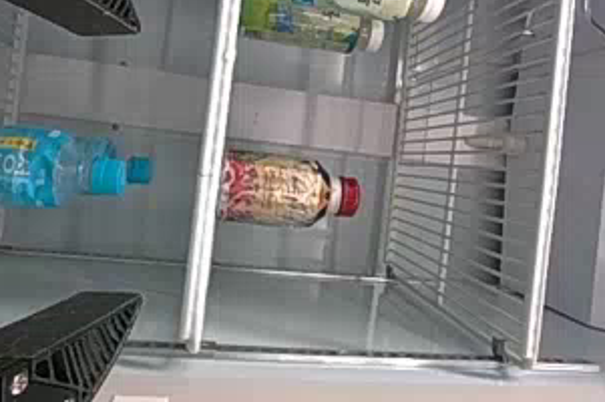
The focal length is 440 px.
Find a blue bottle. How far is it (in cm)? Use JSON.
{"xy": [23, 165], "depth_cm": 32.5}
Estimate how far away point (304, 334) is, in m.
0.420
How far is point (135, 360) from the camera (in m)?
0.331
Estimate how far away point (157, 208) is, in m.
0.659
